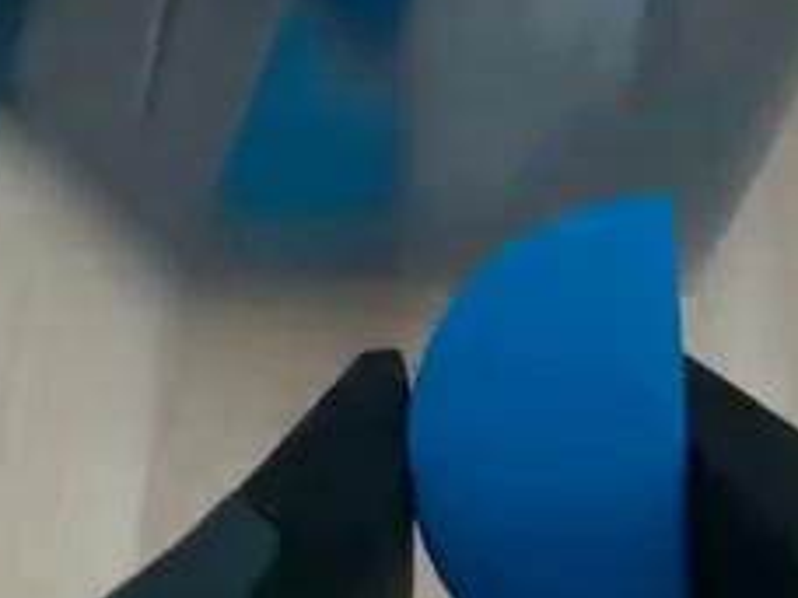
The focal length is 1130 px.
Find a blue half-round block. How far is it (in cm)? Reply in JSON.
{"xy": [551, 379], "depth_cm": 8.3}
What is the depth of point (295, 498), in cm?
7.3
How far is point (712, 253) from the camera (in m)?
0.213
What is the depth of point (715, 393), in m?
0.094
